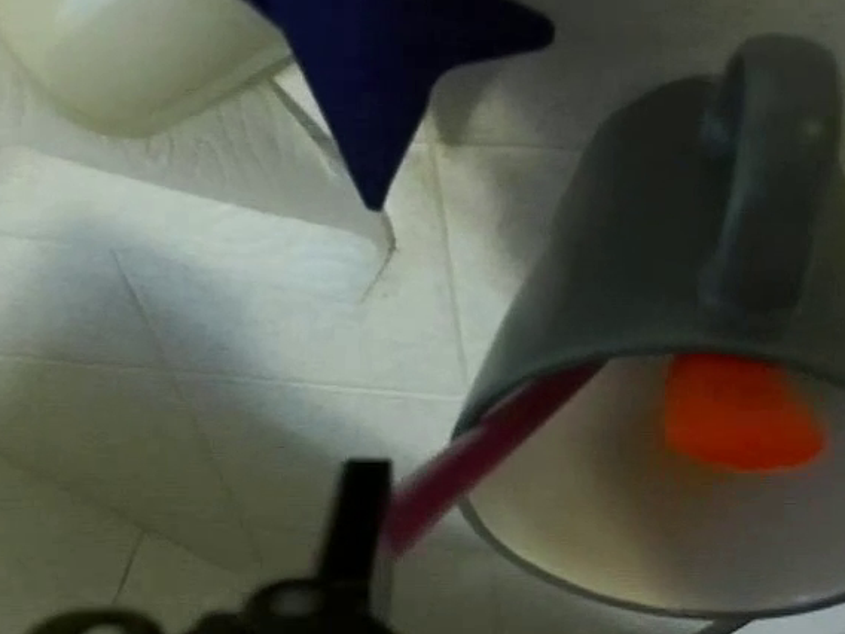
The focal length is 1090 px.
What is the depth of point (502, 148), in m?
0.281
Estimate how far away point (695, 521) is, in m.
0.248
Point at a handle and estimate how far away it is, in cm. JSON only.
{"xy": [771, 119], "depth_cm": 16.6}
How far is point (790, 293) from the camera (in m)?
0.178
